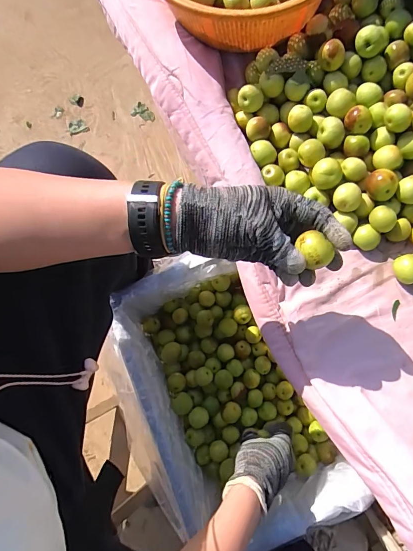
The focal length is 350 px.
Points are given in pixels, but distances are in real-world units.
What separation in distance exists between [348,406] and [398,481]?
0.083 meters

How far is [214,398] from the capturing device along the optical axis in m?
0.633

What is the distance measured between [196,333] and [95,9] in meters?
0.996

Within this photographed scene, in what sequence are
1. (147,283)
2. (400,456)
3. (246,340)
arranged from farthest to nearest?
(246,340)
(147,283)
(400,456)

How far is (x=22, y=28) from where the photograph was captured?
3.401 feet

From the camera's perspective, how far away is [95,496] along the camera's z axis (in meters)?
0.436

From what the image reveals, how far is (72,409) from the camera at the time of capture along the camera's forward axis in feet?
1.254

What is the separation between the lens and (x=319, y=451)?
59.2 cm

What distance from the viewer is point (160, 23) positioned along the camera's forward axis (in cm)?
47.8

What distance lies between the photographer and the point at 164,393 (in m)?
0.603

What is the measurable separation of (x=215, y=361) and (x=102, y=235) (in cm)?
40.9

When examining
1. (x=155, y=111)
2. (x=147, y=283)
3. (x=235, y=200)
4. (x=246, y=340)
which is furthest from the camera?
(x=155, y=111)

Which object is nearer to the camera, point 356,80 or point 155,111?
point 356,80

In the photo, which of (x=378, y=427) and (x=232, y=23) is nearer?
(x=378, y=427)

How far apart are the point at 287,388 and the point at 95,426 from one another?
1.374 ft

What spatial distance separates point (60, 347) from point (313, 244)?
12.57 inches

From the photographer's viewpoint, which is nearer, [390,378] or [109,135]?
[390,378]

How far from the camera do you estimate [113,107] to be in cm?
92.9

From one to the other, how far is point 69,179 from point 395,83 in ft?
1.373

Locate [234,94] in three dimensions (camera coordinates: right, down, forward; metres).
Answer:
(0.041, -0.248, 0.462)

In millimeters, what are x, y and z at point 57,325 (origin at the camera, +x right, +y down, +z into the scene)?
(-167, 57, 434)

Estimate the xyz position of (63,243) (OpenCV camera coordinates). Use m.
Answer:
(-0.111, -0.026, 0.295)

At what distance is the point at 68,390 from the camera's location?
1.237ft
